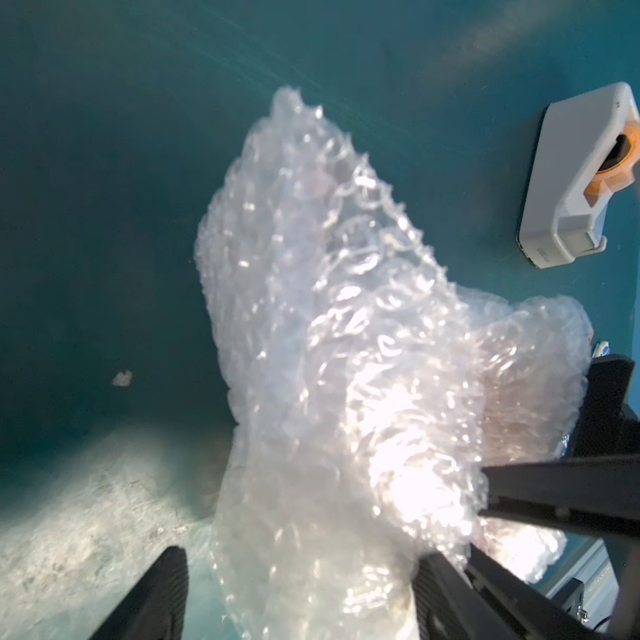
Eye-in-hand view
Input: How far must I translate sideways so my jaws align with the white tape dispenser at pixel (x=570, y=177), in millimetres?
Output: right by 189
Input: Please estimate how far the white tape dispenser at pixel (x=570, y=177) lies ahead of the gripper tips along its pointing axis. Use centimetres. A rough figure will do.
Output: 21
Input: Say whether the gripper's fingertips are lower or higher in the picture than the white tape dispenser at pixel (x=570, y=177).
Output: lower
